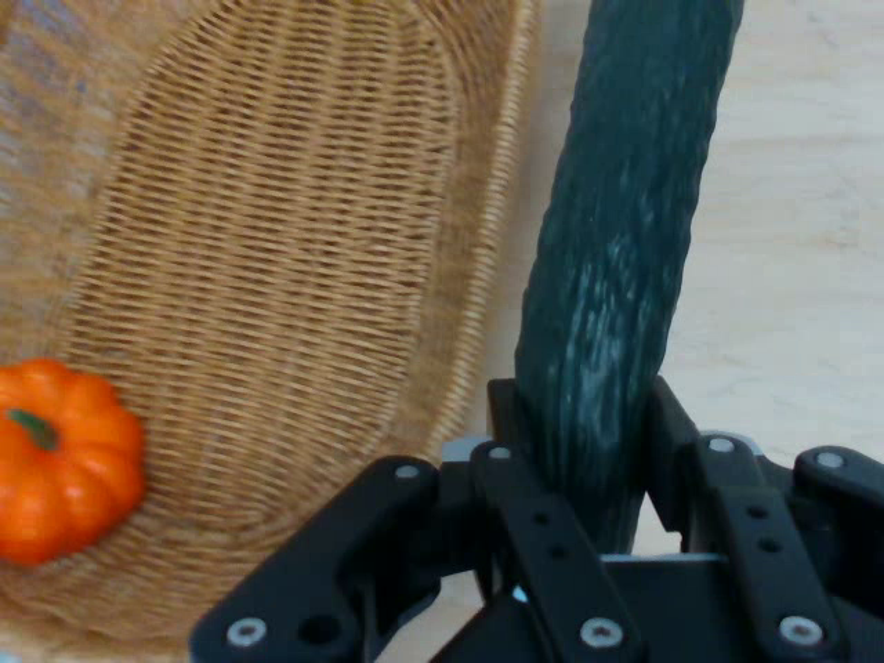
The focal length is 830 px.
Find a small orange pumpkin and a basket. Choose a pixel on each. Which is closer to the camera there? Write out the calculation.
Small orange pumpkin: pixel (62, 455), depth ≈ 32.9 cm
Basket: pixel (278, 278), depth ≈ 37.8 cm
Compare the depths: 32.9 < 37.8
Answer: small orange pumpkin
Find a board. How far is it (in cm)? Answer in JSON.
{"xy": [800, 249], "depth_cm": 33.3}
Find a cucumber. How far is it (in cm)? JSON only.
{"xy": [623, 263], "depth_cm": 16.9}
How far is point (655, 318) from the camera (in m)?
0.172
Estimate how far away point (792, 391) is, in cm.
32.0
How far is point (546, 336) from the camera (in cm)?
17.4
